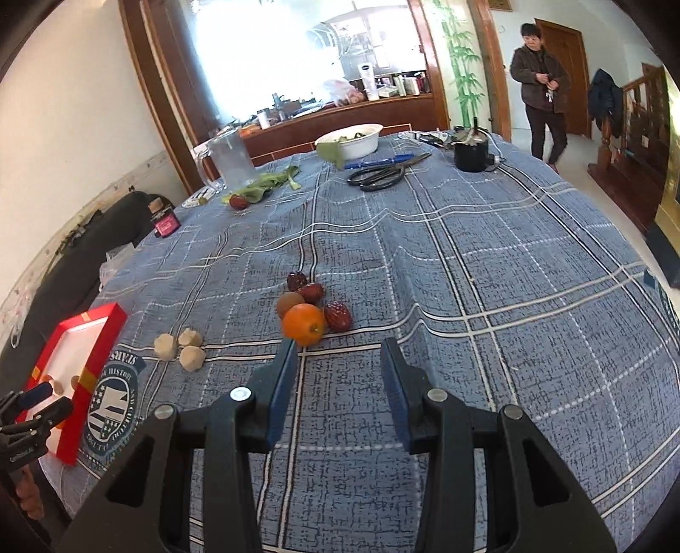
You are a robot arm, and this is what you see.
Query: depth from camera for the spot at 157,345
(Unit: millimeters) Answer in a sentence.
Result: It's 216 millimeters away.
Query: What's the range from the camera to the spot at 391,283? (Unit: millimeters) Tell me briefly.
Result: Roughly 217 millimeters.
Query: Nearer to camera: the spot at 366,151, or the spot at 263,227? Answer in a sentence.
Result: The spot at 263,227 is closest.
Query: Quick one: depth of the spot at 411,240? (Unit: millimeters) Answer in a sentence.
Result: The depth is 254 millimeters.
